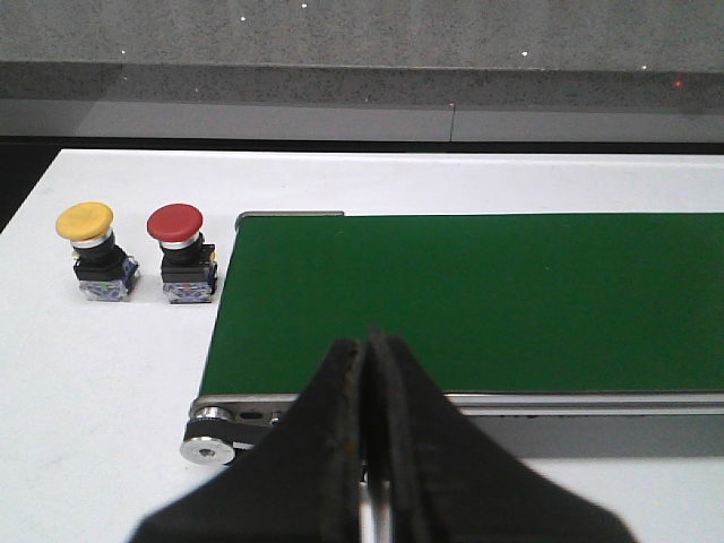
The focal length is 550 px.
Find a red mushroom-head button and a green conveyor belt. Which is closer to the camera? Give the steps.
Red mushroom-head button: pixel (174, 223), depth ≈ 39.4 cm
Green conveyor belt: pixel (602, 302), depth ≈ 34.6 cm
Comparison: 34.6 < 39.4
Closer: green conveyor belt
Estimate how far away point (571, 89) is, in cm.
53.8
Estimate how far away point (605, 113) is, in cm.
56.2
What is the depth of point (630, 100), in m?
0.545
